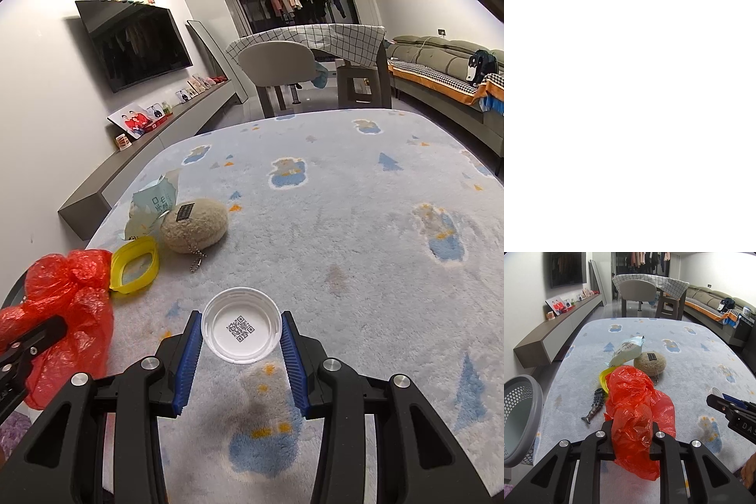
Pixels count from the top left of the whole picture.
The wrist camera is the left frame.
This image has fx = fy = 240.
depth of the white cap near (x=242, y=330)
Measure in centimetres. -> 11.4 cm.
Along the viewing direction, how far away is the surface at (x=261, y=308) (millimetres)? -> 121 mm.
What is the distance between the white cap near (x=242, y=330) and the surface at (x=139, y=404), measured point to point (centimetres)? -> 6.7 cm.
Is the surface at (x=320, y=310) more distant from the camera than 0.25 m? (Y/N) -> N.
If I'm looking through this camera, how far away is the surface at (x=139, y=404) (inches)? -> 2.1 in.
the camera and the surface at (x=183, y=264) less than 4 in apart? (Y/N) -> N.
